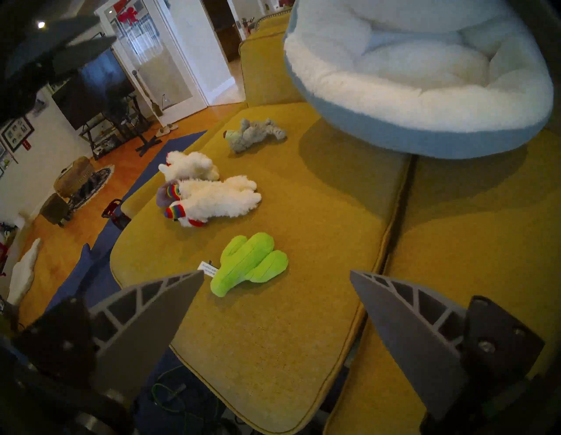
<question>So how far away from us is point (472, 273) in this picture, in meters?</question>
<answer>0.214 m</answer>
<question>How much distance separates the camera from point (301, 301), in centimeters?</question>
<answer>27.3 cm</answer>
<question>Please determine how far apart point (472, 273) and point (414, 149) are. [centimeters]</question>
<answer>17.4 cm</answer>
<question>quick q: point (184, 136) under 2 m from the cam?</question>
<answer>nope</answer>
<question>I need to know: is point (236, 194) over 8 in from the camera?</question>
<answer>yep</answer>
